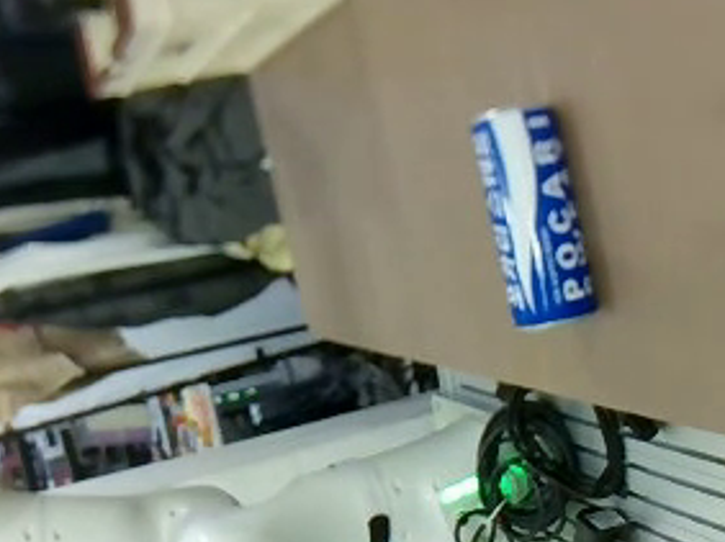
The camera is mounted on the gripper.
Question: Judging by the image, how wide do you think the blue can is? Give it in millimeters.
Answer: About 53 mm.

Question: i need the depth for the blue can
Give it in millimeters.
Answer: About 542 mm.

